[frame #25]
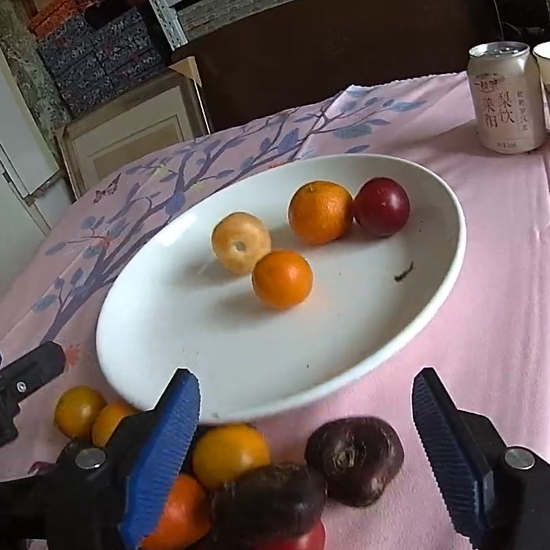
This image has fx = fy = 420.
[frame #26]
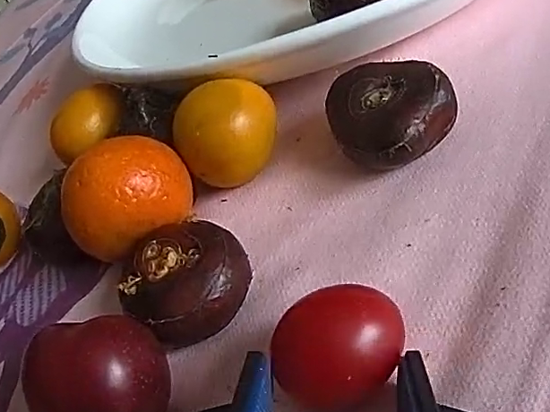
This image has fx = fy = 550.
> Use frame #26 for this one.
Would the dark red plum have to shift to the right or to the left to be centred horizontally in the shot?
right
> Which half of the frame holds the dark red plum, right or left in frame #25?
right
